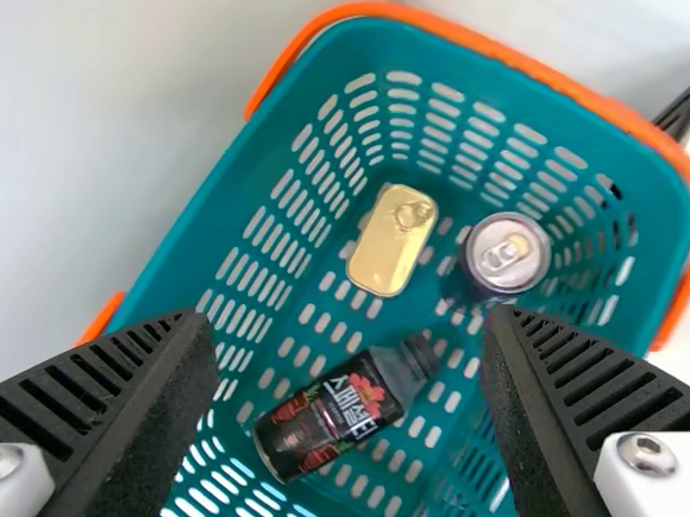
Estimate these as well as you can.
Q: Width of the gold tin please.
[1] 0.11 m
[2] 0.05 m
A: [2]
Q: Measure the width of the bottle at [369, 391] from the image.
[1] 0.06 m
[2] 0.04 m
A: [1]
Q: How much does the bottle at [369, 391] measure along its longest side?
[1] 0.27 m
[2] 0.43 m
[3] 0.10 m
[4] 0.16 m
A: [4]
Q: ok so the black cap and the dark drink can at [503, 256], which one is further away from the camera in this shot
[1] the black cap
[2] the dark drink can
A: [1]
Q: What's the span of the gold tin along its longest direction?
[1] 0.14 m
[2] 0.07 m
[3] 0.21 m
[4] 0.10 m
A: [4]
